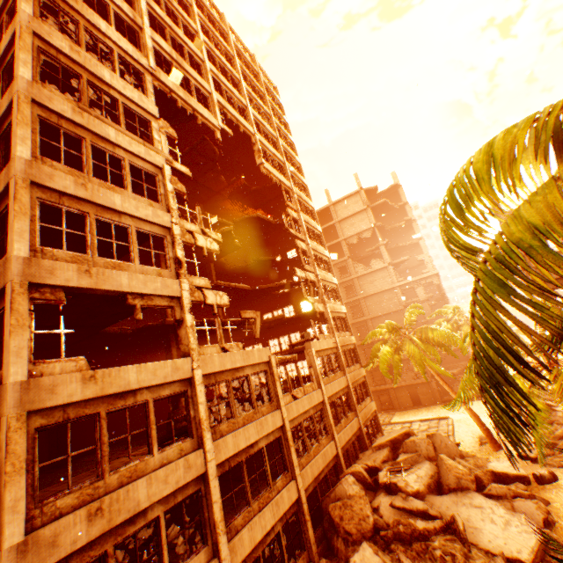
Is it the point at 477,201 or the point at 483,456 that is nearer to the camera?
the point at 477,201

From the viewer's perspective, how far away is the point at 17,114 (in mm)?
8070

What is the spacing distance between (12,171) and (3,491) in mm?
7623

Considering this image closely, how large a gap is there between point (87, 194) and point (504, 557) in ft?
62.0

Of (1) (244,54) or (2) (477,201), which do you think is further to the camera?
(1) (244,54)

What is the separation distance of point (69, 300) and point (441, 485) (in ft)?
59.9

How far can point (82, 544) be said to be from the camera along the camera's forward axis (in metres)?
6.11

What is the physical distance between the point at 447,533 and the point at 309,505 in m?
7.82

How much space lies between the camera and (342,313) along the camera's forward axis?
27.2 meters

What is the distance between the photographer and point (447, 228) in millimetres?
4195

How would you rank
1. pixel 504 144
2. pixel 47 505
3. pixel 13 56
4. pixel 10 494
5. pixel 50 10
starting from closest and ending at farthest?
pixel 504 144, pixel 10 494, pixel 47 505, pixel 13 56, pixel 50 10

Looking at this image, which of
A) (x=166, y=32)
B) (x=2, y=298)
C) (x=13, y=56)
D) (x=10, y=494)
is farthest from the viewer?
(x=166, y=32)

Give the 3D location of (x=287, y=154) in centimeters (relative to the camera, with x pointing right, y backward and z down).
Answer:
(61, -3014, -1361)

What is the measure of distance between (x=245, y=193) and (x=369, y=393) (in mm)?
21622

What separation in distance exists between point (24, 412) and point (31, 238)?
14.0ft

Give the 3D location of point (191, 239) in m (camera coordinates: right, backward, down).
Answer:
(-4.05, -12.65, -1.88)

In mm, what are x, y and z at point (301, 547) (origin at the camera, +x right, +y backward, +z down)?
(864, -12289, 11617)

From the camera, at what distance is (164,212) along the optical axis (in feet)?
38.2

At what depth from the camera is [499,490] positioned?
42.9 feet

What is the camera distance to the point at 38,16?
9914 millimetres

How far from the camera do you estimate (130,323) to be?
80.7ft

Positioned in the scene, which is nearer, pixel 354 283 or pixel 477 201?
pixel 477 201

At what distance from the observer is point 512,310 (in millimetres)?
75625
